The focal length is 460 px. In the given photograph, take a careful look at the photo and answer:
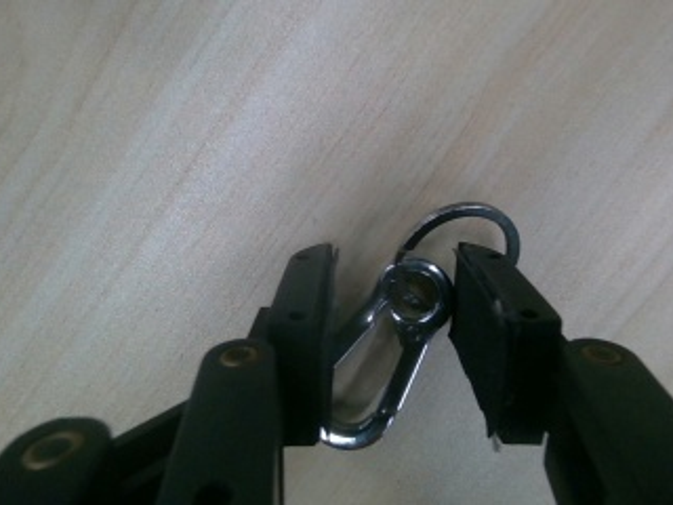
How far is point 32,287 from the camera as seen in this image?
10.7 cm

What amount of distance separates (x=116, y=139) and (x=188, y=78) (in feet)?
0.070

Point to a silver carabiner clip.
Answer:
(390, 365)

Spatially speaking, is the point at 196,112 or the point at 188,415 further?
the point at 196,112

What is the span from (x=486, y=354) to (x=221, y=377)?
44 mm

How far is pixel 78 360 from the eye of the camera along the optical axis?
0.109 meters

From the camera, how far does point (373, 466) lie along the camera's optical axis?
4.62 inches

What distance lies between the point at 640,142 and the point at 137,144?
122 millimetres

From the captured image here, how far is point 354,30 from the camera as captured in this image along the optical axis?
105 mm

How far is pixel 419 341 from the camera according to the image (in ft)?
0.304

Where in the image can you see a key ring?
(461,211)

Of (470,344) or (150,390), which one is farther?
(150,390)

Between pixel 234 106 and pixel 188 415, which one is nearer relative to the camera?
pixel 188 415

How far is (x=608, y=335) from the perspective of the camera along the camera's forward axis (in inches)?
4.62

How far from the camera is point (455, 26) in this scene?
4.17 inches

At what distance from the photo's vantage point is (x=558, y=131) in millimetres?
110

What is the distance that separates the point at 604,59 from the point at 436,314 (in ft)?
0.253

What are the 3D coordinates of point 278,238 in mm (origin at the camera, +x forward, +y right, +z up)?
(109, -14, 3)

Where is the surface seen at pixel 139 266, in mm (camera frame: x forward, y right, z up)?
(108, -46, -3)
